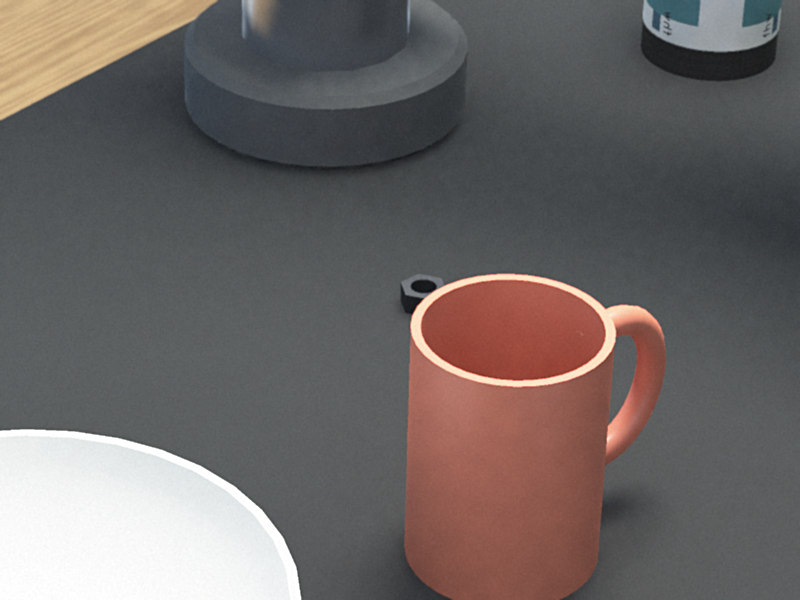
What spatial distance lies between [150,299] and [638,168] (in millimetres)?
225

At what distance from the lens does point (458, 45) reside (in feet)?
3.677

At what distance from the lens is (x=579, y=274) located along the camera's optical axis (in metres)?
1.032

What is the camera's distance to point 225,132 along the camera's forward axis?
1.101 metres

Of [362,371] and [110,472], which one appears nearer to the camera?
[110,472]

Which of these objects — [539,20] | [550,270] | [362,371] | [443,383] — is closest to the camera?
[443,383]

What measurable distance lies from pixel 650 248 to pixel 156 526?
0.282 meters

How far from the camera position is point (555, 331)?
2.843 ft

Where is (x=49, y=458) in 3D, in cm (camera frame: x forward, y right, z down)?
(86.6, -11.6, 5.2)

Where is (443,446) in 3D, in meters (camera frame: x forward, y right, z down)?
(0.831, 0.014, 0.046)

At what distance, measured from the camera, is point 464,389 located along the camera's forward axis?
81.4 centimetres

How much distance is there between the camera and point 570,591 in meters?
0.863

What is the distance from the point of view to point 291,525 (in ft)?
2.924

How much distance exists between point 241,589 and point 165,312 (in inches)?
7.89

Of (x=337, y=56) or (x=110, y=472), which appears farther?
(x=337, y=56)

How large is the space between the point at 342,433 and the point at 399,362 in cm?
5.1

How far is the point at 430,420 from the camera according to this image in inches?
32.72

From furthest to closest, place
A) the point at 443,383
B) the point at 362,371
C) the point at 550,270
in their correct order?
1. the point at 550,270
2. the point at 362,371
3. the point at 443,383

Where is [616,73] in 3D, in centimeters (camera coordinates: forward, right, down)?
(117.7, 9.7, -10.2)

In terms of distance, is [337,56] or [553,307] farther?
[337,56]

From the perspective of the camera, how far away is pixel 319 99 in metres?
1.078

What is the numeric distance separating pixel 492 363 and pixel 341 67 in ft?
0.835

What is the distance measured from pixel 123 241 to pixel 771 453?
278mm
